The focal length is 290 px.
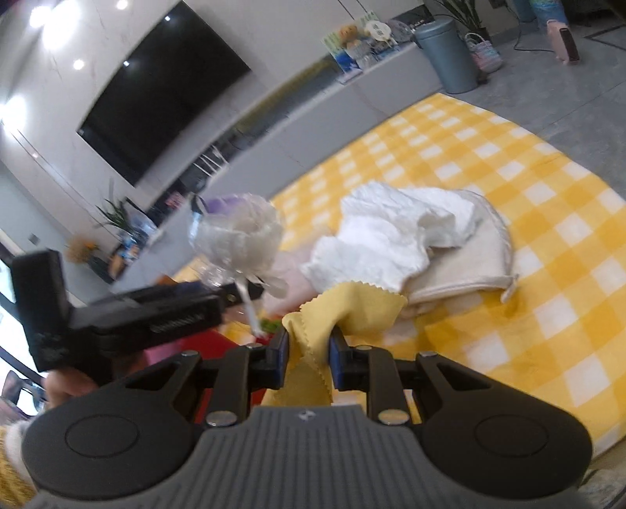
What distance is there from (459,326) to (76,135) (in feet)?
8.592

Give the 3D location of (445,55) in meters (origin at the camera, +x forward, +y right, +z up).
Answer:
(1.082, 0.685, 1.053)

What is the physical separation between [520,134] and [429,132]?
15.5 cm

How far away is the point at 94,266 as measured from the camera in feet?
7.484

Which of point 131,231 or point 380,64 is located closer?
point 380,64

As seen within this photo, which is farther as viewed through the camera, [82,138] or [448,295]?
[82,138]

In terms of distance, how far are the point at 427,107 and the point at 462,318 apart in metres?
0.424

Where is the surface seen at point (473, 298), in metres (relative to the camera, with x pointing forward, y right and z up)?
(0.212, 0.134, -0.028)

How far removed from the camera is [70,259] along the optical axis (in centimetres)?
208.7

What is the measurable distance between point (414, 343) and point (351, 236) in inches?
4.57

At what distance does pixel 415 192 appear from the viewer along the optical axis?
0.306 m

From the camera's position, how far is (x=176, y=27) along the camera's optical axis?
117.2cm

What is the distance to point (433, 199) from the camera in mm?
278

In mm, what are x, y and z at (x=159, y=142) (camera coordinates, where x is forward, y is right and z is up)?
(1673, -1006, 819)

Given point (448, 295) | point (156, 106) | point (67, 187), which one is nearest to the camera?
point (448, 295)

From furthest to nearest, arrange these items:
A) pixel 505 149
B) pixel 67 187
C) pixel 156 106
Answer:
pixel 67 187 > pixel 156 106 > pixel 505 149

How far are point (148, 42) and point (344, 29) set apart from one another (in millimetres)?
1195

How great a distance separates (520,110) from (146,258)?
8.609ft

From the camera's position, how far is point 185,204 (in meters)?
1.988

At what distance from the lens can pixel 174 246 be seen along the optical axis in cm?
207.5

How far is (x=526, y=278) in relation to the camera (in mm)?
189

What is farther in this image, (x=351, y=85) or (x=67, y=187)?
(x=67, y=187)

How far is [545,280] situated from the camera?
17.6 cm
